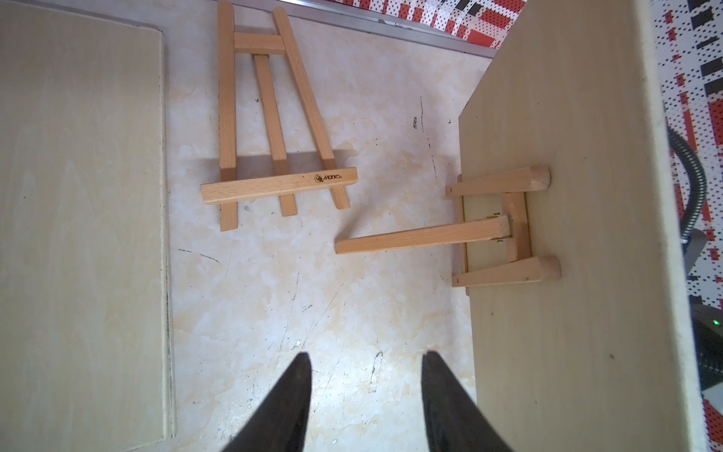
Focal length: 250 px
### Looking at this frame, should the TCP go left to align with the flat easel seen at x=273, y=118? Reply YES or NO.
YES

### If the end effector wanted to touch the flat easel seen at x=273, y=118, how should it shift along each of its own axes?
12.8 cm left, then 5.1 cm up, then 31.8 cm forward

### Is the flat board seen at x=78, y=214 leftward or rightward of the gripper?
left

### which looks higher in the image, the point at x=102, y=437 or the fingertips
the fingertips

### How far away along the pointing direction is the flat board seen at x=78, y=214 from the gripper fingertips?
19.1 cm

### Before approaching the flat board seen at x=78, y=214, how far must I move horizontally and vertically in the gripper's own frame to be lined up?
31.5 cm left, then 3.0 cm down

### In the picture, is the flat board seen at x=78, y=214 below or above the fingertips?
above

